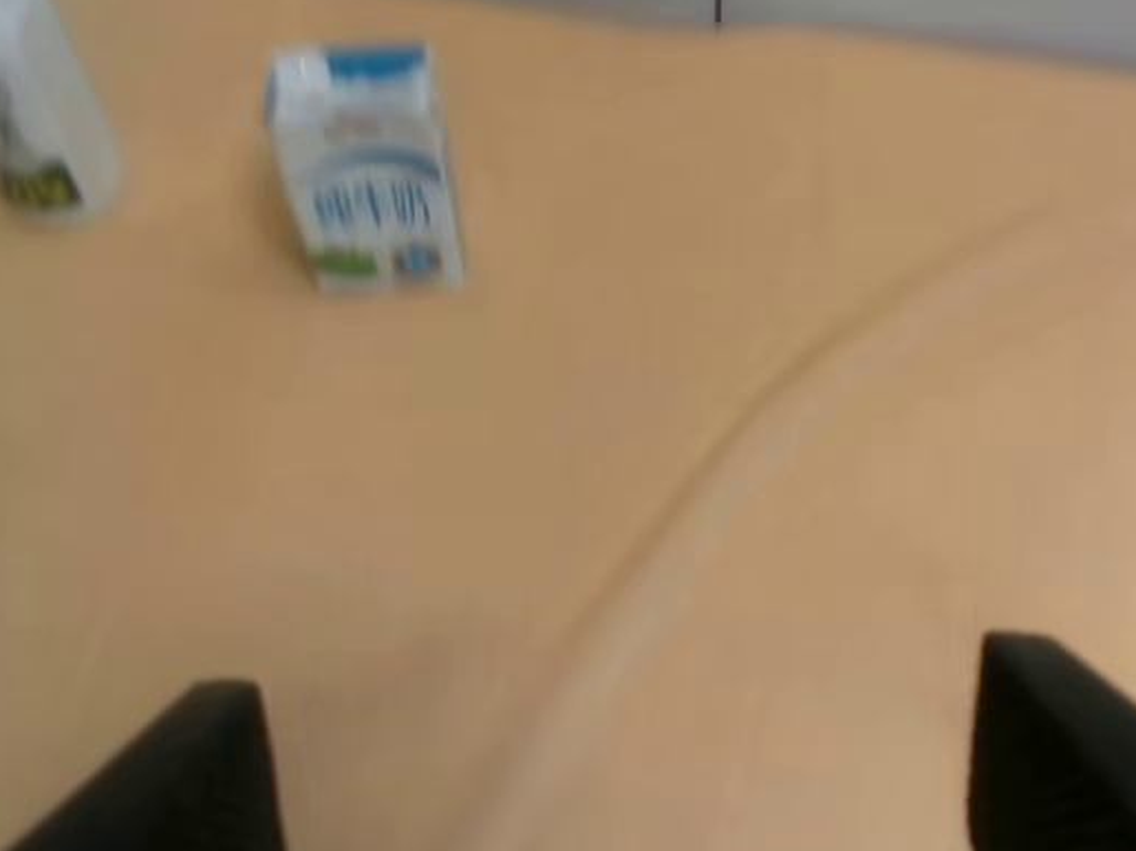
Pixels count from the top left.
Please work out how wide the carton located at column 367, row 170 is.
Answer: I'd estimate 2.6 inches.
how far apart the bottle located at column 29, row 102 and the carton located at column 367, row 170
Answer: That's roughly 5.8 inches.
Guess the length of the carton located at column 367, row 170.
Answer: Maybe 4.0 inches.
